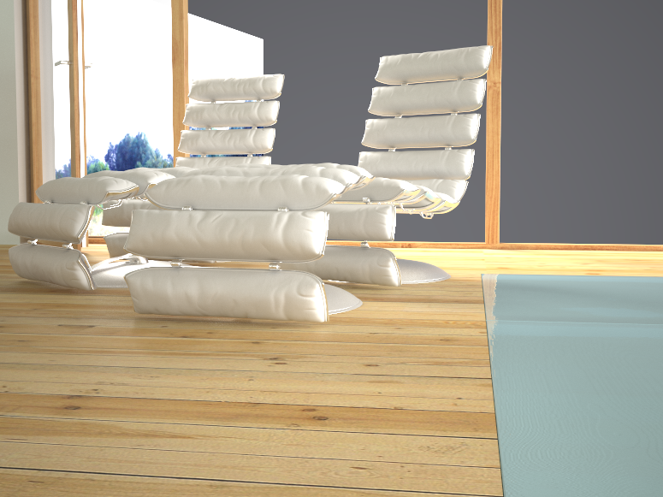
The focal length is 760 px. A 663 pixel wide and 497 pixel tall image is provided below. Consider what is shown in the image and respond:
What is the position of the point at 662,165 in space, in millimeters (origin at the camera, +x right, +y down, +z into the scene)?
(1857, -465, 4154)

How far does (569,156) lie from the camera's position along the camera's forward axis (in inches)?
167

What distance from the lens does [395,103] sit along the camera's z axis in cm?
335

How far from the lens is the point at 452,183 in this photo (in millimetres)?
3043

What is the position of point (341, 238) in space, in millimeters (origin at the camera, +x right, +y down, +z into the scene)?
(38, -37, 2731)

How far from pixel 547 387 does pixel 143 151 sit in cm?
2480

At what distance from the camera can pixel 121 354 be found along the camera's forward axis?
66.1 inches

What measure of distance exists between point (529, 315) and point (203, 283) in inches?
35.9

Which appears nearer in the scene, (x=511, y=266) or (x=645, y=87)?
(x=511, y=266)

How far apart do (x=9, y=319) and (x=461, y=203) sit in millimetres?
2819

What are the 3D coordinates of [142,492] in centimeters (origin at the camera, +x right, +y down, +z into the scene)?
(-23, 29, 93)

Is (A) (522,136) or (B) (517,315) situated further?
(A) (522,136)

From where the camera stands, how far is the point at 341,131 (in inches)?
176

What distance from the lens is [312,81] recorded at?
4.48 metres

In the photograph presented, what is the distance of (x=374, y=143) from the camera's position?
3388 millimetres

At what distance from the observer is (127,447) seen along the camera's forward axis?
1.09 metres

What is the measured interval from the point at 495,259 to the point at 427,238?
29.5 inches

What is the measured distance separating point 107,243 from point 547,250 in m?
2.38

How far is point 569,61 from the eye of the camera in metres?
4.20

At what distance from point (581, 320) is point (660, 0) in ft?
9.23

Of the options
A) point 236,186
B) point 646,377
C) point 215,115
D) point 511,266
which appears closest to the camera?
point 646,377

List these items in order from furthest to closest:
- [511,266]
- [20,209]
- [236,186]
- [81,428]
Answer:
[511,266], [20,209], [236,186], [81,428]
